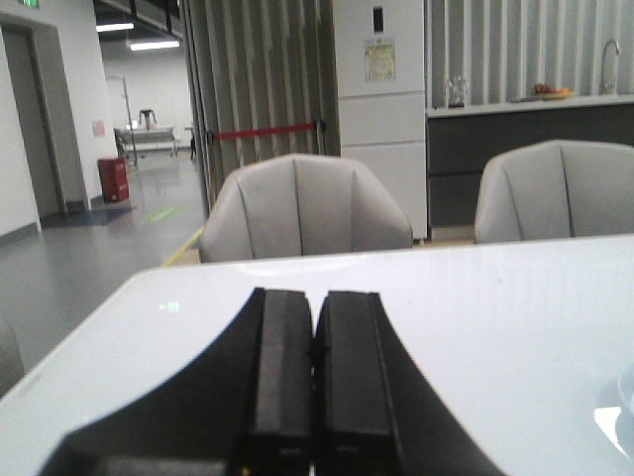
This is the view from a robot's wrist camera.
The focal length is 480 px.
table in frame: yes
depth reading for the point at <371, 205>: 1158 millimeters
